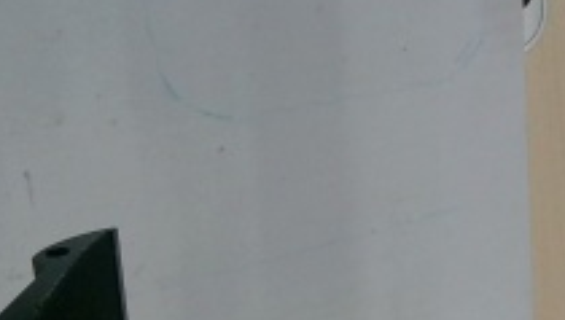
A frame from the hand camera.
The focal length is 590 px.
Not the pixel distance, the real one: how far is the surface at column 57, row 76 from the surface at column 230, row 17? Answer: 7.9 cm
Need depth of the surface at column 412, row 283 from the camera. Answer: 32.1 cm
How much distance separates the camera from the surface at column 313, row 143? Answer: 29.3 cm
